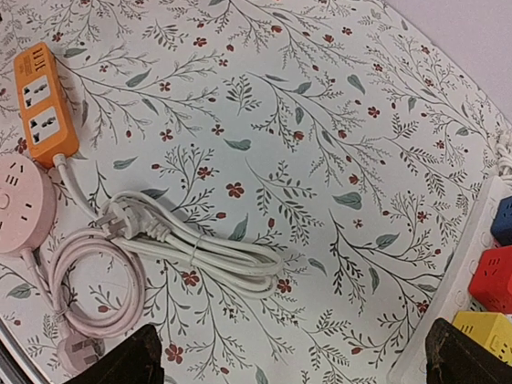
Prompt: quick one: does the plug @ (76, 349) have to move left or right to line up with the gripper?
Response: right

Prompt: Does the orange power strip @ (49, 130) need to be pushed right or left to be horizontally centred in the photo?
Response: right

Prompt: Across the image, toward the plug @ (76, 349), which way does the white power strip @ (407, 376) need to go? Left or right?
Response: left

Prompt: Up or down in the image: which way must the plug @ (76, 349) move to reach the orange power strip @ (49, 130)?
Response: up

